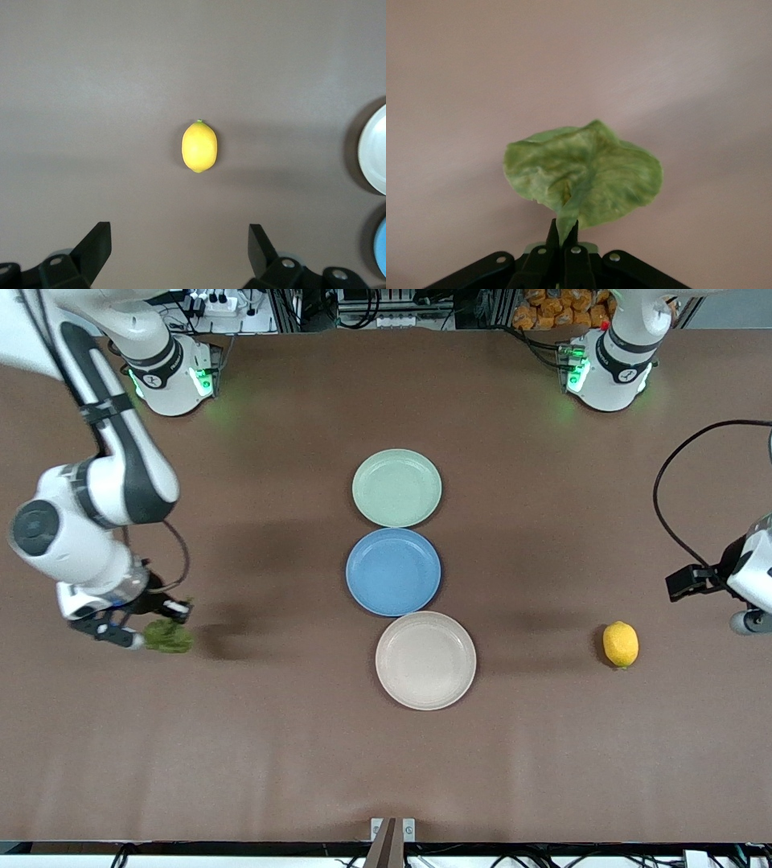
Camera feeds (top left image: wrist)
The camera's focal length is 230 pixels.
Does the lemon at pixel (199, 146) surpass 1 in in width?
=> yes
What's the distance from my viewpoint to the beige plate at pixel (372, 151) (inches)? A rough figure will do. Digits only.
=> 17
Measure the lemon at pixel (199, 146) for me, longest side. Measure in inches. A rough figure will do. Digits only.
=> 4
